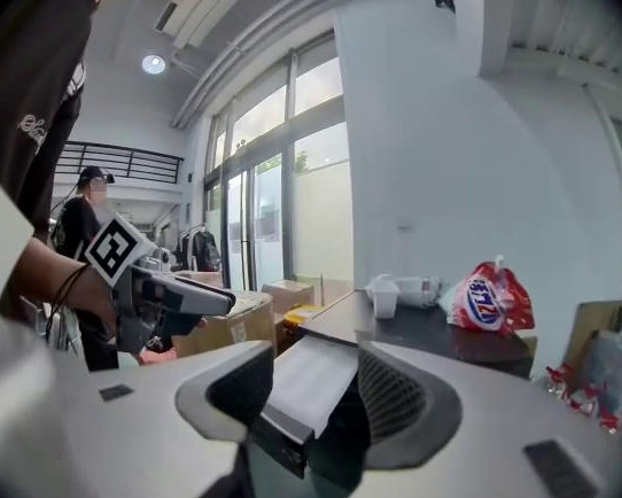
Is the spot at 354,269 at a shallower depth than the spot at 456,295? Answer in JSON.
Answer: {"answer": false}
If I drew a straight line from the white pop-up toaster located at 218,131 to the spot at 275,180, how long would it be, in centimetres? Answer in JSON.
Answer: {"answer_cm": null}
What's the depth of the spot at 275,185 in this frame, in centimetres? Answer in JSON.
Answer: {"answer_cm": 228.9}
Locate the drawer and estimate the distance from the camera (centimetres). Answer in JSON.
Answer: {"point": [313, 378], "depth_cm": 30.4}
